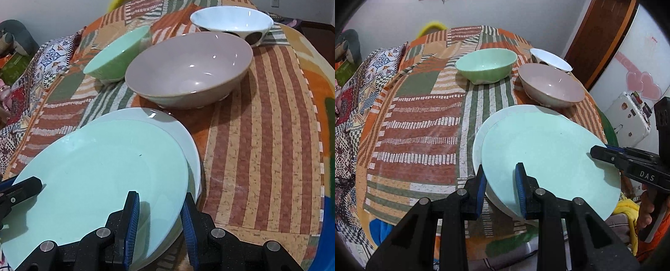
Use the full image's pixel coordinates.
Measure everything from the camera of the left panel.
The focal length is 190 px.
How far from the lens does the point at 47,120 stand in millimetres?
348

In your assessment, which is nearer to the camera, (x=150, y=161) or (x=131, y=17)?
(x=150, y=161)

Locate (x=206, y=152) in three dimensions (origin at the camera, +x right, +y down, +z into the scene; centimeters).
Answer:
(3.8, 1.7, 17.8)

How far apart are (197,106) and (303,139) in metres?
0.123

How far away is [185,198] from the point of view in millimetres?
109

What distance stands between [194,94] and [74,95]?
303 millimetres

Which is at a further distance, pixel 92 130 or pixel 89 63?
pixel 89 63

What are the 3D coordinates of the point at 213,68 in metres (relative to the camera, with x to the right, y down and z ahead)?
(0.062, -0.090, 0.234)

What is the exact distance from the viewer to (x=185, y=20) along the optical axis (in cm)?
38.0

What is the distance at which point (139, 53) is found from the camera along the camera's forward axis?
264 millimetres

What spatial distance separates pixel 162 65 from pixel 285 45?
8.37 inches

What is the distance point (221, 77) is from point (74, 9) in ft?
5.081

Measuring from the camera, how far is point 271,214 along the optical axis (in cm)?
13.1

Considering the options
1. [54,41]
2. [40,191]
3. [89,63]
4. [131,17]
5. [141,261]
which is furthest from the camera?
[54,41]

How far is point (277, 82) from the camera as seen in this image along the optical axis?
20.4cm

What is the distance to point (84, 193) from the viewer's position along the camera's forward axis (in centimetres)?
15.0

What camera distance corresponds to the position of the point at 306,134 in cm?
16.1
